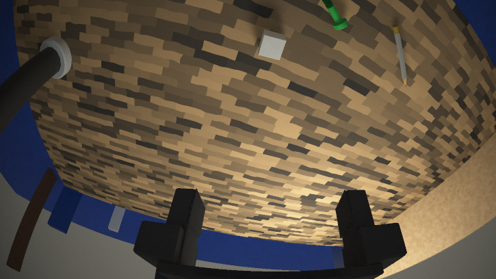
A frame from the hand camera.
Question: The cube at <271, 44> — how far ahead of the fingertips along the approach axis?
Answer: 22.8 cm

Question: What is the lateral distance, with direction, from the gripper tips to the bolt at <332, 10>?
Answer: right by 8.4 cm

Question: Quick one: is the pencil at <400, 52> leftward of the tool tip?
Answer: no

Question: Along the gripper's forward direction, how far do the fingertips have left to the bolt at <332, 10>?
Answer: 24.5 cm

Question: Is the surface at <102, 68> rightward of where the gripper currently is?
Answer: no

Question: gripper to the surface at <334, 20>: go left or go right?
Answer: right

